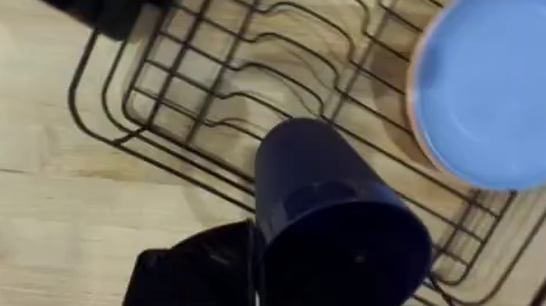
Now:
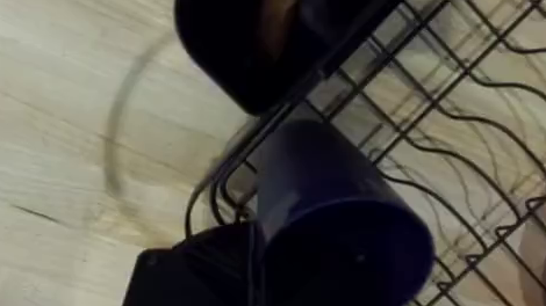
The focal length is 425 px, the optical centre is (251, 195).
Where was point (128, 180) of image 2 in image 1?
[61, 128]
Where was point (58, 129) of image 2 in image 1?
[4, 104]
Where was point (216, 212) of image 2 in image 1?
[129, 135]
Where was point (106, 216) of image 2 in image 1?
[55, 160]
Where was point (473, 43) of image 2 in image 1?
out of view
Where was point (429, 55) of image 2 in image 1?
out of view
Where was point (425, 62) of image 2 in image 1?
out of view
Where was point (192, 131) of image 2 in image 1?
[95, 81]
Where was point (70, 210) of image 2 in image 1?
[27, 161]
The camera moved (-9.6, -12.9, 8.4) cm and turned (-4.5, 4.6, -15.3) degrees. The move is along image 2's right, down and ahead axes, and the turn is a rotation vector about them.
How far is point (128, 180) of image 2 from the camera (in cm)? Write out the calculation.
Match in image 1: (61, 128)
Lens distortion: small
With the camera's turn undone = (61, 128) rotated by (4.5, -4.6, 15.3) degrees = (45, 35)
Disparity in y = 35 - 180 = -145 px
Pixels from centre = 35 - 195 = -160 px
Depth = (focal length * move down - pixels from centre * move ahead) / disparity = (425 * (-12.9) - (-160) * 8.4) / (-145) = (-5482.5 - (-1344)) / (-145) = -4138.5 / (-145) = 28.5 cm
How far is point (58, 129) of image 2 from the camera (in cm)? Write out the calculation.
Match in image 1: (4, 104)
Lens distortion: small
With the camera's turn undone = (4, 104) rotated by (4.5, -4.6, 15.3) degrees = (-10, -9)
Disparity in y = -9 - 129 = -138 px
Pixels from centre = -9 - 195 = -204 px
Depth = (focal length * move down - pixels from centre * move ahead) / disparity = (425 * (-12.9) - (-204) * 8.4) / (-138) = (-5482.5 - (-1713.6)) / (-138) = -3768.9 / (-138) = 27.3 cm
